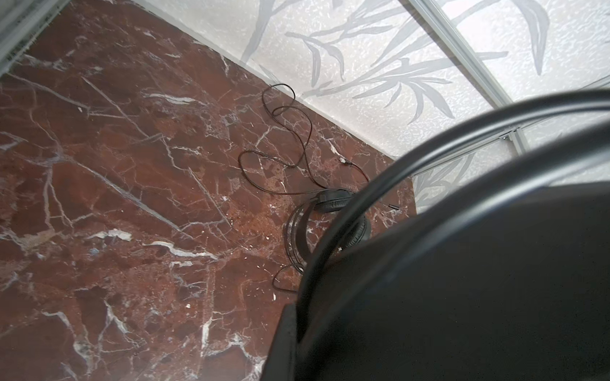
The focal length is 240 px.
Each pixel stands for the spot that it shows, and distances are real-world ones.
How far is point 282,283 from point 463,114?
777 millimetres

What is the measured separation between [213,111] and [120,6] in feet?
0.91

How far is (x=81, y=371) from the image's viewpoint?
333 mm

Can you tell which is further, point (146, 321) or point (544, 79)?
point (544, 79)

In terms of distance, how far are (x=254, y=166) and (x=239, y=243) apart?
17.6 cm

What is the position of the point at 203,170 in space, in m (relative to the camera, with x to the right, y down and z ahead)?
(-0.213, -0.039, 0.511)

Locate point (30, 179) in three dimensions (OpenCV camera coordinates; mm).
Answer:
(-402, -16, 355)

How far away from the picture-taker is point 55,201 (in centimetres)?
36.4

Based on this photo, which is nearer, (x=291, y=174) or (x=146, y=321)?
(x=146, y=321)

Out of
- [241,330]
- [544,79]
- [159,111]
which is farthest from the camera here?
[544,79]

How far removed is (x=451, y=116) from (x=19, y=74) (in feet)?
3.47

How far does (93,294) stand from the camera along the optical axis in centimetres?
36.0

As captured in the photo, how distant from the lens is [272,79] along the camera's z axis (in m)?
0.72

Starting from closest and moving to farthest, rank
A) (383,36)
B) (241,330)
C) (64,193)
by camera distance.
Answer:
(64,193) → (241,330) → (383,36)

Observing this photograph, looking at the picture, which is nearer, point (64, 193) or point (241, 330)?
point (64, 193)

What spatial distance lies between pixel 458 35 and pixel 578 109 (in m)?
0.66

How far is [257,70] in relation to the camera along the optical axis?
69.4 centimetres

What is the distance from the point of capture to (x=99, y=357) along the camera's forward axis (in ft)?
1.13

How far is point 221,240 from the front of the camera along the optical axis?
490 millimetres

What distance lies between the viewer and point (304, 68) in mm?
700

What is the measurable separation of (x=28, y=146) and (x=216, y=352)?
0.42 metres

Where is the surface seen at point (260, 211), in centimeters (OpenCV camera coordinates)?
(-10.3, 4.4, 55.9)

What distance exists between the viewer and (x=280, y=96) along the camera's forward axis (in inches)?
28.12
